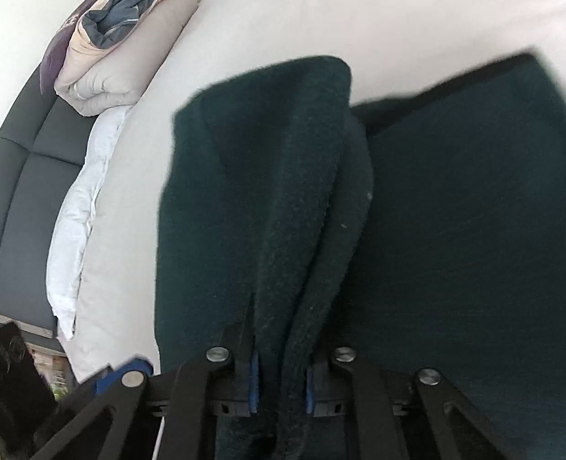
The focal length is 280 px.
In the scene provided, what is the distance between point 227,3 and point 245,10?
251 millimetres

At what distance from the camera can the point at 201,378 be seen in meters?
0.070

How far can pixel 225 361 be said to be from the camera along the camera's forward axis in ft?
0.254

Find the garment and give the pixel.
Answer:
(278, 185)

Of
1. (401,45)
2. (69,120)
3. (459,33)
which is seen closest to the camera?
(459,33)

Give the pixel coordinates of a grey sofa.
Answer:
[17,208]

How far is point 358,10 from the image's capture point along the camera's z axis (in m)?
0.230

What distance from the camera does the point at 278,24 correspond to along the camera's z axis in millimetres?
337

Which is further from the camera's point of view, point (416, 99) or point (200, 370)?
point (416, 99)

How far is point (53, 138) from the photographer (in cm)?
109.3

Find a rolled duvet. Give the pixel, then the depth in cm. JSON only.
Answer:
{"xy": [118, 43], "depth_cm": 78.3}

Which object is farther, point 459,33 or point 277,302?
point 459,33

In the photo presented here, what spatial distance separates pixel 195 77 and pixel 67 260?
0.858 m

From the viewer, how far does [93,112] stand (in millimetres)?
1119

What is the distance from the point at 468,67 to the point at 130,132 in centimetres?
93.1

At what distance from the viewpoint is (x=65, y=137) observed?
1.137m

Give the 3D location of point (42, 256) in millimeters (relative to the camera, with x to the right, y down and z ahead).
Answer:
(-1163, 133, 992)

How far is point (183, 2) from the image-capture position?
3.029ft

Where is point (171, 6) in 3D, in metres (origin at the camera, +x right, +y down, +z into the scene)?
(-0.489, -0.989, 0.882)

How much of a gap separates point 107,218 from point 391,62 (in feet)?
2.442
